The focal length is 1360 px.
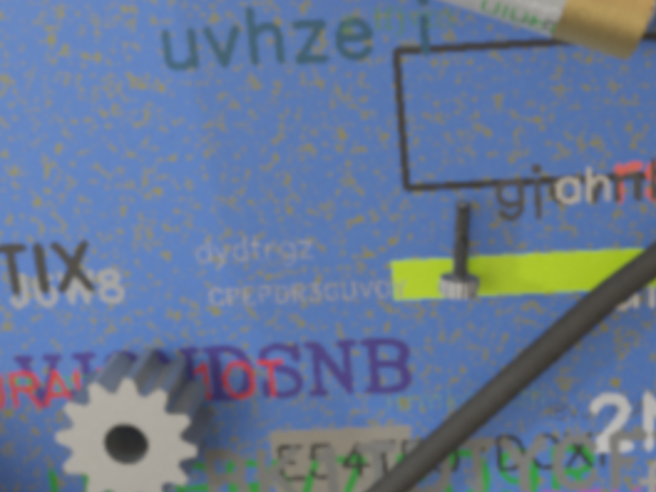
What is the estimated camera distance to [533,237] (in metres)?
0.243

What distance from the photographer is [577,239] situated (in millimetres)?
242

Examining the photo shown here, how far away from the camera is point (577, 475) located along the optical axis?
0.254m

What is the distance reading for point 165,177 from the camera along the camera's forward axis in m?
0.248

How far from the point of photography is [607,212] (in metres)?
0.240

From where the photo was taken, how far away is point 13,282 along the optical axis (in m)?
0.257

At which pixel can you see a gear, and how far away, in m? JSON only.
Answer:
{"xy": [125, 448], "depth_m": 0.253}

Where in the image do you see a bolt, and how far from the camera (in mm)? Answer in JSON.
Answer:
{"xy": [460, 254], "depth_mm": 240}

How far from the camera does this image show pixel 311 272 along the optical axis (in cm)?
24.9

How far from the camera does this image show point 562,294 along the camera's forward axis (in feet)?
0.803
